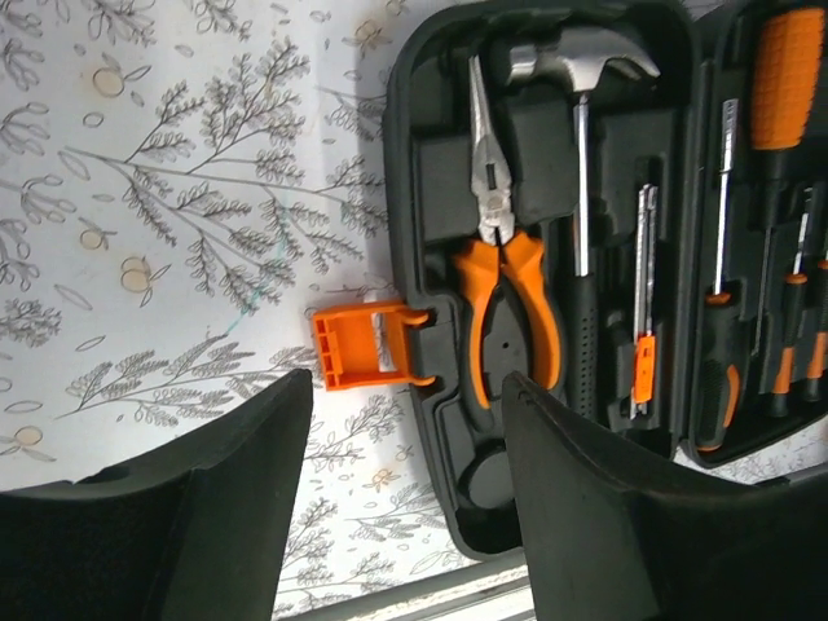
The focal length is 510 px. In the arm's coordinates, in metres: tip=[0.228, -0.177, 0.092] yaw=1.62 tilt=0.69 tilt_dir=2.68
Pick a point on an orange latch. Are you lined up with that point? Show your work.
Orange latch: pixel (343, 329)
Spot straight below the gripper: (343, 316)
Error right in the picture ≈ 0.001 m
Error up in the picture ≈ -0.007 m
Picture right, in the arm's axes = (cos(yaw), sin(yaw)) = (cos(1.62), sin(1.62)) = (-0.049, 0.999)
Picture up, in the arm's axes = (-sin(yaw), cos(yaw)) = (-0.999, -0.049)
Move = error right · picture right + error up · picture up = 0.001 · (-0.049, 0.999) + (-0.007) · (-0.999, -0.049) = (0.007, 0.001) m
Target = tip + move = (0.228, -0.177) + (0.007, 0.001) = (0.235, -0.176) m
Length of the move = √(0.007² + 0.001²) = 0.007 m
Lined up (within 0.02 m)? 0.007 < 0.02, so yes
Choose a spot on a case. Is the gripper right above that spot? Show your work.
Case: pixel (653, 128)
Spot straight below the gripper: (343, 316)
Error right in the picture ≈ 0.138 m
Error up in the picture ≈ 0.078 m
Picture right, in the arm's axes = (cos(yaw), sin(yaw)) = (cos(1.62), sin(1.62)) = (-0.049, 0.999)
Picture up, in the arm's axes = (-sin(yaw), cos(yaw)) = (-0.999, -0.049)
Move = error right · picture right + error up · picture up = 0.138 · (-0.049, 0.999) + 0.078 · (-0.999, -0.049) = (-0.085, 0.134) m
Target = tip + move = (0.228, -0.177) + (-0.085, 0.134) = (0.143, -0.043) m
Length of the move = √((-0.085)² + 0.134²) = 0.159 m
Lined up (within 0.02 m)? 0.159 ≥ 0.02, so no
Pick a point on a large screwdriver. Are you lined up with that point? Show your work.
Large screwdriver: pixel (789, 57)
Spot straight below the gripper: (343, 316)
Error right in the picture ≈ 0.214 m
Error up in the picture ≈ 0.113 m
Picture right, in the arm's axes = (cos(yaw), sin(yaw)) = (cos(1.62), sin(1.62)) = (-0.049, 0.999)
Picture up, in the arm's axes = (-sin(yaw), cos(yaw)) = (-0.999, -0.049)
Move = error right · picture right + error up · picture up = 0.214 · (-0.049, 0.999) + 0.113 · (-0.999, -0.049) = (-0.123, 0.208) m
Target = tip + move = (0.228, -0.177) + (-0.123, 0.208) = (0.105, 0.031) m
Length of the move = √((-0.123)² + 0.208²) = 0.242 m
Lined up (within 0.02 m)? 0.242 ≥ 0.02, so no
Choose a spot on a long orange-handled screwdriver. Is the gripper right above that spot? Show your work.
Long orange-handled screwdriver: pixel (795, 281)
Spot straight below the gripper: (343, 316)
Error right in the picture ≈ 0.262 m
Error up in the picture ≈ 0.000 m
Picture right, in the arm's axes = (cos(yaw), sin(yaw)) = (cos(1.62), sin(1.62)) = (-0.049, 0.999)
Picture up, in the arm's axes = (-sin(yaw), cos(yaw)) = (-0.999, -0.049)
Move = error right · picture right + error up · picture up = 0.262 · (-0.049, 0.999) + 0.000 · (-0.999, -0.049) = (-0.013, 0.262) m
Target = tip + move = (0.228, -0.177) + (-0.013, 0.262) = (0.215, 0.085) m
Length of the move = √((-0.013)² + 0.262²) = 0.262 m
Lined up (within 0.02 m)? 0.262 ≥ 0.02, so no
